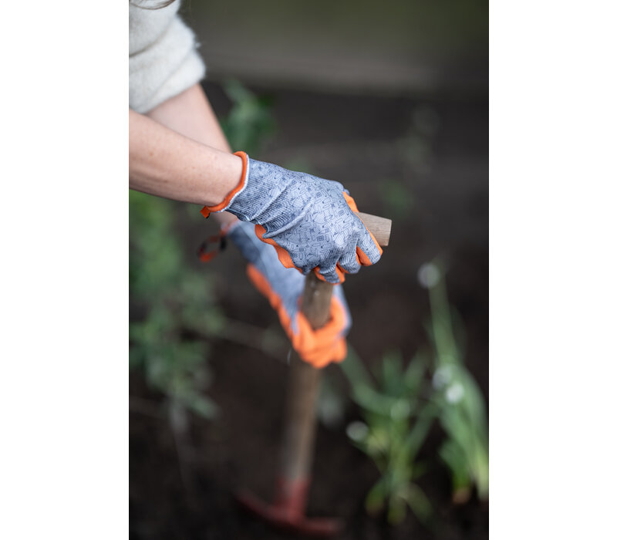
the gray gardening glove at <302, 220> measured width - 0.100 meters
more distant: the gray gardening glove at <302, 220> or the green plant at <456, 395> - The green plant
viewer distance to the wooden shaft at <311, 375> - 1.082 meters
